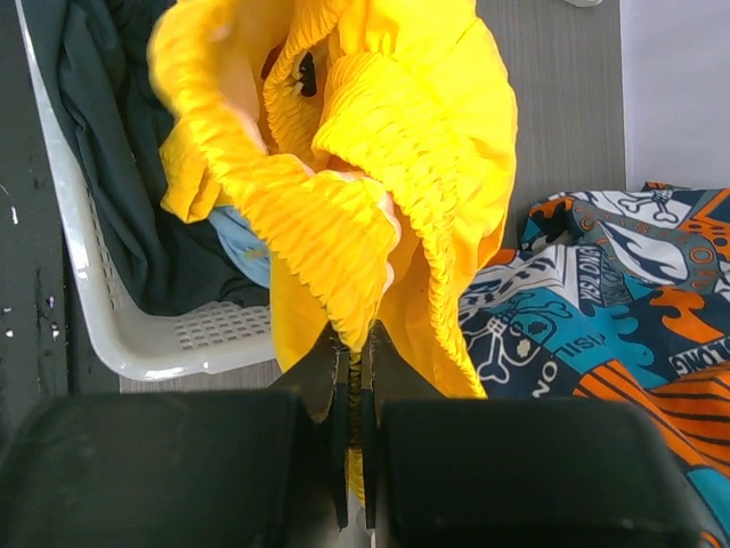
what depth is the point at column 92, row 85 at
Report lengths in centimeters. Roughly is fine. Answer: about 26 cm
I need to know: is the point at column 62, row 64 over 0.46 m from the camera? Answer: no
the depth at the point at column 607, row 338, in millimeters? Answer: about 326 mm
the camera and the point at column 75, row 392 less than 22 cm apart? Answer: no
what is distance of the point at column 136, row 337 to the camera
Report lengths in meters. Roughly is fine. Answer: about 0.30 m
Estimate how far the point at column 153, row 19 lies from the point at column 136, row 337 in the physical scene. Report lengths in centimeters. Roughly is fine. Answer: about 21 cm
